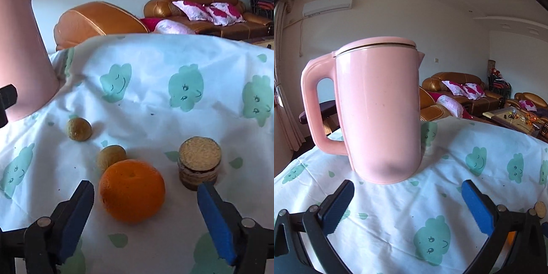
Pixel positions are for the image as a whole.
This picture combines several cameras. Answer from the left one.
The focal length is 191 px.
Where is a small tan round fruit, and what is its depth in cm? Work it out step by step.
Position in the image: (110, 157)
Opposite edges: (97, 163), (123, 148)
Size in the image = √((123 - 97)² + (163 - 148)²) = 30 px
Physical size ≈ 2.5 cm
Distance from the camera = focal length · physical size / size in the image = 191 · 2.5 / 30 = 15.9 cm
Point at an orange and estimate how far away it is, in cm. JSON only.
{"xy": [132, 190], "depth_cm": 11.6}
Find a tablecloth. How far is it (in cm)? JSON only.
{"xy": [158, 69], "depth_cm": 23.7}
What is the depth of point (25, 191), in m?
0.15
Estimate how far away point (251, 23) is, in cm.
225.0
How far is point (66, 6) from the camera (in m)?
1.66
